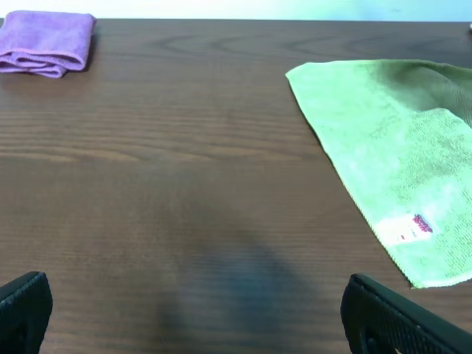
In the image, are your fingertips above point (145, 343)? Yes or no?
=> Yes.
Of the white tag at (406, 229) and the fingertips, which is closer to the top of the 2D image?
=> The white tag at (406, 229) is closer to the top edge than the fingertips.
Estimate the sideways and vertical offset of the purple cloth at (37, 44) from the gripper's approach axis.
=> Move the gripper 7.9 inches left and 1.8 inches up.
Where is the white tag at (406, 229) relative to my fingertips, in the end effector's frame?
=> The hand-frame displacement from the fingertips to the white tag at (406, 229) is 6.9 inches right, 3.2 inches down and 5.7 inches forward.
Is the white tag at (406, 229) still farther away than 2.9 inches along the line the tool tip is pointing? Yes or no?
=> yes
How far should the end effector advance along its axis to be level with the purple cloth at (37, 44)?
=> 14.4 inches.
